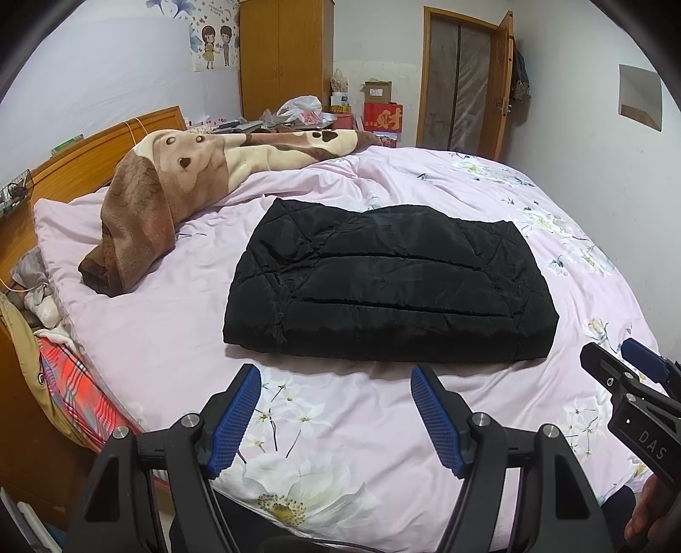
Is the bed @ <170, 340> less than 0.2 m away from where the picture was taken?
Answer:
nope
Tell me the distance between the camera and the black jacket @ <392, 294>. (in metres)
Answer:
approx. 0.318 m
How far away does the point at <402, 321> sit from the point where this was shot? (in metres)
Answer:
approx. 0.302 m
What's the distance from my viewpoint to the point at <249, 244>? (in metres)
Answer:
approx. 0.397 m
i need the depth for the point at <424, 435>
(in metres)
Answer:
approx. 0.271 m
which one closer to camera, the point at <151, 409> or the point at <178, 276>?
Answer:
the point at <151, 409>
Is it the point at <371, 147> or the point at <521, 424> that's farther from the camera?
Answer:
the point at <371, 147>
